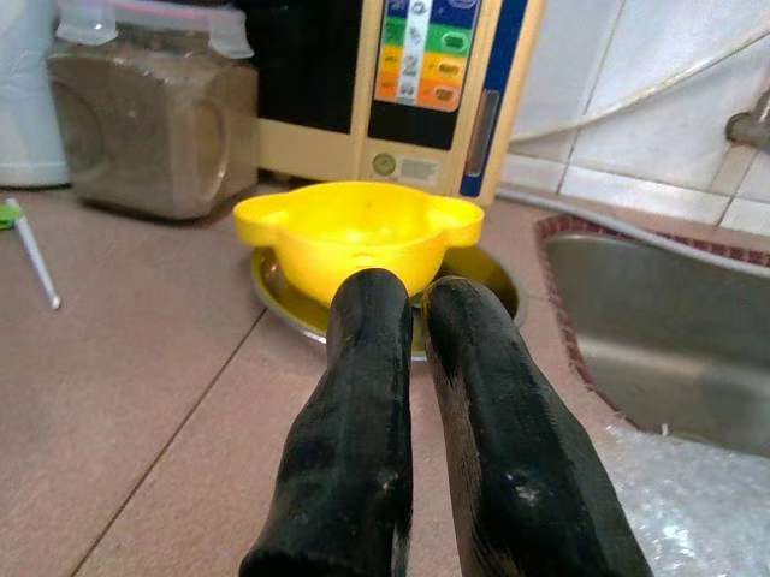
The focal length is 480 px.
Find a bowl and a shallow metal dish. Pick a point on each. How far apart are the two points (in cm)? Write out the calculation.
Bowl: at (354, 221), depth ~ 32.8 cm
Shallow metal dish: at (477, 259), depth ~ 33.1 cm
Offset across the image ~ 8.7 cm
Depth offset = 33.1 - 32.8 = 0.3 cm
Total distance = sqrt(offset across the image**2 + depth offset**2) = sqrt(8.7**2 + 0.3**2) = 8.7 cm
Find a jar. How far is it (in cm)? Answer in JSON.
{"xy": [153, 83], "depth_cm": 29.6}
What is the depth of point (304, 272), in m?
0.26
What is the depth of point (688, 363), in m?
0.56
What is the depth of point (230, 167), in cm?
36.4
